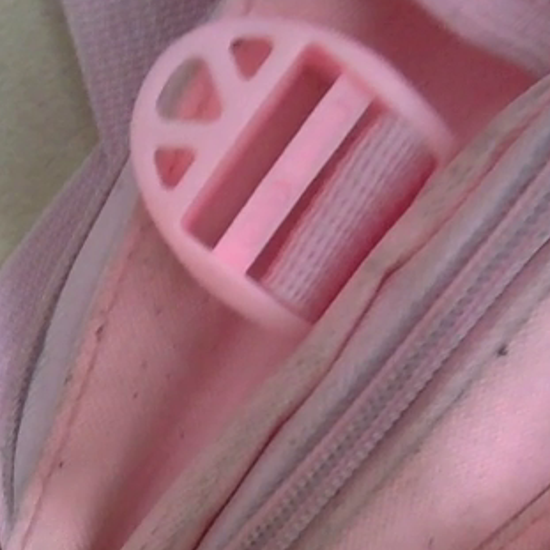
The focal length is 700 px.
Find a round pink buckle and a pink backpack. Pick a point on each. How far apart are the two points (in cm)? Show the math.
Round pink buckle: at (252, 101), depth: about 8.5 cm
Pink backpack: at (428, 319), depth: about 8.9 cm
Offset in the image plane: about 3.5 cm
Depth offset = 8.9 - 8.5 = 0.4 cm
Distance = sqrt(offset in the image plane^2 + depth offset^2) = sqrt(3.5^2 + 0.4^2) = 3.5 cm
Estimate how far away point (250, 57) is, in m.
0.086
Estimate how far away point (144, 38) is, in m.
0.097
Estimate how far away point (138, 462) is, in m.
0.106
